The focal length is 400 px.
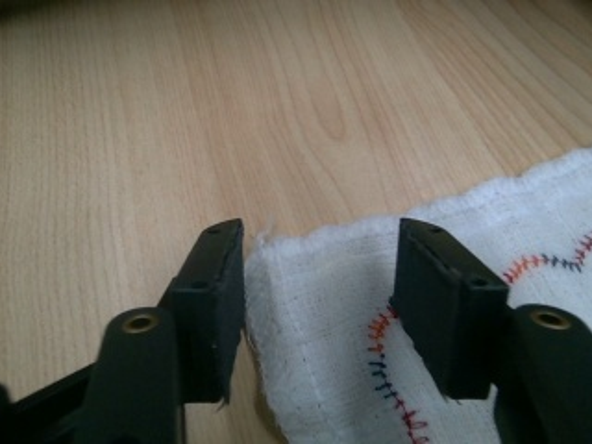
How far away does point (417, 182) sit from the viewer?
5.11 inches

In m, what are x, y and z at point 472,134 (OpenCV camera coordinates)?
(0.061, -0.030, 0.140)

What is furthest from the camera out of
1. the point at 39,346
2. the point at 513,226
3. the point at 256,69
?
the point at 256,69

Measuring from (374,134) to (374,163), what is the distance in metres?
0.012

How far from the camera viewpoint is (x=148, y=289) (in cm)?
10.9

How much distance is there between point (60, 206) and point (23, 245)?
0.015 m

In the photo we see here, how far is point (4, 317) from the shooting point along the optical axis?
0.103m

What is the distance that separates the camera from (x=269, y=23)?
16.0cm

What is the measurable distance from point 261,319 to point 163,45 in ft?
0.363

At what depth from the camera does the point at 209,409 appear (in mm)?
96

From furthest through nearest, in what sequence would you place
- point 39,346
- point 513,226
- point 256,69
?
1. point 256,69
2. point 513,226
3. point 39,346

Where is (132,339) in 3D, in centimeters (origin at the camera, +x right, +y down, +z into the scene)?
(-2.4, 1.7, 5.9)

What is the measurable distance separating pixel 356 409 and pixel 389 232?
0.050 m

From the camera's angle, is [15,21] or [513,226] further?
[15,21]

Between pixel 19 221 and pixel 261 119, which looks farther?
pixel 261 119

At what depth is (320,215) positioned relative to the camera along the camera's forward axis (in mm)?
122

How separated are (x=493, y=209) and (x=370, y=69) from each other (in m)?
0.068

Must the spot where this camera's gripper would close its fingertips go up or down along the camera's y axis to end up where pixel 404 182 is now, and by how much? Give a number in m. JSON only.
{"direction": "up", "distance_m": 0.019}

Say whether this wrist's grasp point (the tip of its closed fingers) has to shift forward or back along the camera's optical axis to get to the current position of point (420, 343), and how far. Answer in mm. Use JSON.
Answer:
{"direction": "back", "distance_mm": 31}

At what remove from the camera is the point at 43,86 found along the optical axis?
139 mm

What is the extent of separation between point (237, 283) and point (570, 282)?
9.8 centimetres

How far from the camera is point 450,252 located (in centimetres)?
7.7

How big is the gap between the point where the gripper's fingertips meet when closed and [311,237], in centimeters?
0.7

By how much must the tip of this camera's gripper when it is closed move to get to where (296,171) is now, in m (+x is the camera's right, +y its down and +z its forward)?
(-0.006, -0.023, 0.016)

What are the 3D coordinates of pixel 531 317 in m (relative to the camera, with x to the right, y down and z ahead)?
(0.038, 0.015, 0.065)

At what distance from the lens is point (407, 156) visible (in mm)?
134

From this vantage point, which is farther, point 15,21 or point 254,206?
point 15,21
